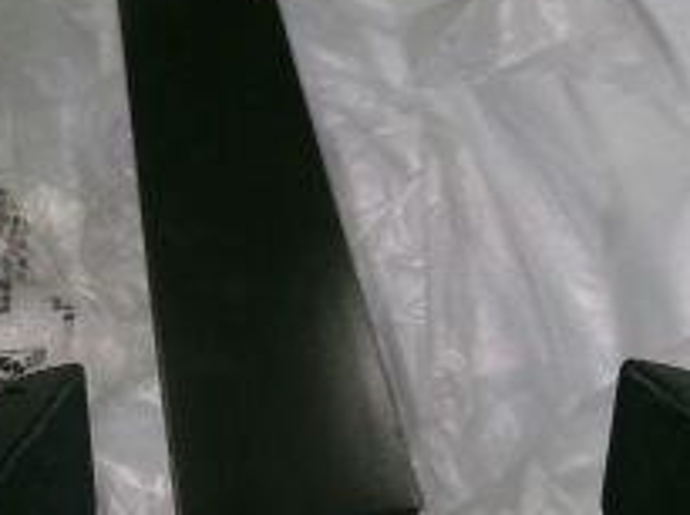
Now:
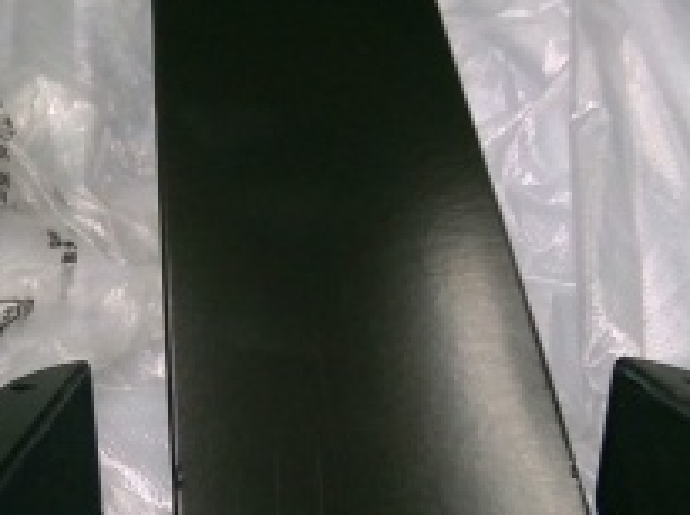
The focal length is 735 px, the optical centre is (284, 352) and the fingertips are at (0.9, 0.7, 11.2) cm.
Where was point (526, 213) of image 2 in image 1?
[399, 272]
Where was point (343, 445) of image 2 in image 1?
[269, 423]
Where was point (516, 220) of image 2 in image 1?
[392, 277]
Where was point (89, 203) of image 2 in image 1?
[82, 277]
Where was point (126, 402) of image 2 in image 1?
[118, 419]
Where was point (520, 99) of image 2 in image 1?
[392, 191]
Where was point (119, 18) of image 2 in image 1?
[95, 135]
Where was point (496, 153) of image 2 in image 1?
[376, 231]
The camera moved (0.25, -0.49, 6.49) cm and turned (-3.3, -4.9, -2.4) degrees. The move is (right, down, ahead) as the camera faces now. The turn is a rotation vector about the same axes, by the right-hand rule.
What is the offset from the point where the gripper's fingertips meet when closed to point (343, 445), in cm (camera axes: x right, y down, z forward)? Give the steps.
Same point in image 1: (269, 423)
Lens distortion: small
Without the rotation = (269, 423) rotated by (3.3, 4.9, 2.4) degrees = (330, 381)
Disparity in y = 381 - 445 = -64 px
Pixels from centre = 381 - 352 = 29 px
Depth = (focal length * move down - pixels from centre * move ahead) / disparity = (735 * (-0.49) - 29 * 6.49) / (-64) = (-360.15 - 188.21) / (-64) = -548.36 / (-64) = 8.6 cm
Right of the camera = (x - centre x) * depth / focal length = (343 - 284) * 8.6 / 735 = 0.7 cm
Down from the camera = (y - centre y) * depth / focal length = (445 - 352) * 8.6 / 735 = 1.1 cm
Offset = (right, down, depth) - fingertips = (0.7, 1.1, 8.6) - (0.9, 0.7, 11.2) = (-0.2, 0.4, -2.6) cm
Would the fingertips close on that exact spot? maybe
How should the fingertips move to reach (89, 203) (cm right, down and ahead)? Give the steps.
Same point in image 1: (82, 277)
Lens distortion: small
Without the rotation = (82, 277) rotated by (3.3, 4.9, 2.4) degrees = (151, 229)
Disparity in x = 151 - 89 = 62 px
Pixels from centre = 151 - 284 = -133 px
Depth = (focal length * move right - pixels from centre * move ahead) / disparity = (735 * 0.25 - (-133) * 6.49) / 62 = (183.75 - (-863.17)) / 62 = 1046.92 / 62 = 16.9 cm
Right of the camera = (x - centre x) * depth / focal length = (89 - 284) * 16.9 / 735 = -4.5 cm
Down from the camera = (y - centre y) * depth / focal length = (203 - 352) * 16.9 / 735 = -3.4 cm
Offset = (right, down, depth) - fingertips = (-4.5, -3.4, 16.9) - (0.9, 0.7, 11.2) = (-5.4, -4.1, 5.7) cm
Would the fingertips close on that exact spot? no
